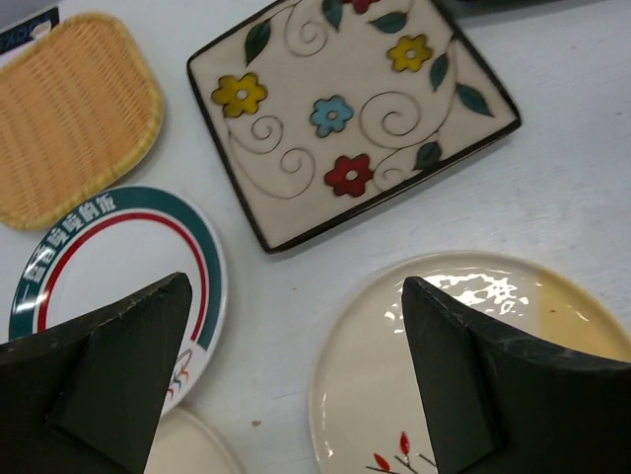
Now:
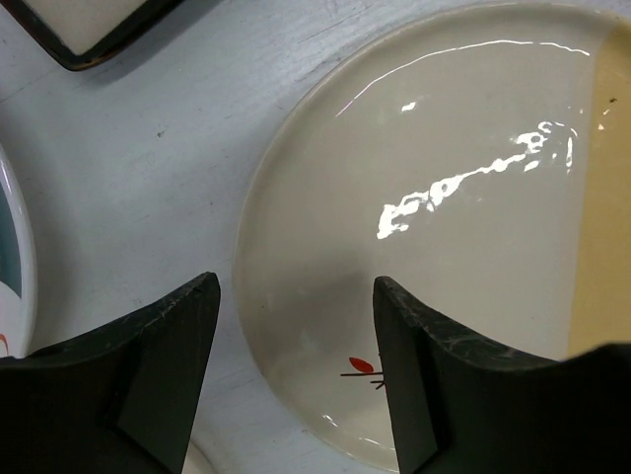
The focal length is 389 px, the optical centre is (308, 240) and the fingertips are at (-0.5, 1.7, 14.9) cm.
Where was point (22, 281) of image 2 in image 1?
[212, 338]
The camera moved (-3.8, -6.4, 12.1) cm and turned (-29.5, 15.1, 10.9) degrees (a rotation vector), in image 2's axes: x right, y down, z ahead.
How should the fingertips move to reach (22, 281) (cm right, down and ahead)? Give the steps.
Same point in image 1: (212, 338)
Lens distortion: small
Corrected for the turn = (212, 338) rotated by (29.5, -15.1, -10.9) degrees = (95, 162)
Shift in y = 162 - 281 = -119 px
Pixels from centre = 162 - 240 = -78 px
Depth = (focal length * move down - pixels from centre * move ahead) / shift = (389 * (-6.4) - (-78) * 12.1) / (-119) = (-2489.6 - (-943.8)) / (-119) = -1545.8 / (-119) = 13.0 cm
Right of the camera = (x - centre x) * depth / focal length = (22 - 308) * 13.0 / 389 = -9.6 cm
Down from the camera = (y - centre y) * depth / focal length = (281 - 240) * 13.0 / 389 = 1.4 cm
From the fingertips = (right, down, depth) - fingertips = (-9.6, 1.4, 13.0) - (-0.5, 1.7, 14.9) = (-9.1, -0.3, -1.9) cm
Would the fingertips close on that exact spot? no
